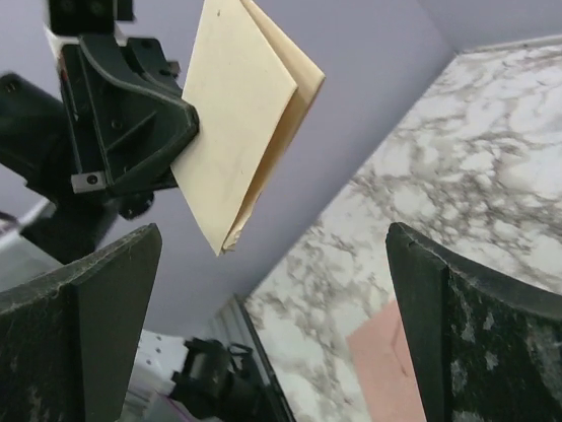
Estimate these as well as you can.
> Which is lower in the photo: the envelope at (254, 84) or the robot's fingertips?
the robot's fingertips
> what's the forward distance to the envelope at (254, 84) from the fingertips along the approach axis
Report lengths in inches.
1.4 inches
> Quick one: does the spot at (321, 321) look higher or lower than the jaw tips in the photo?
lower
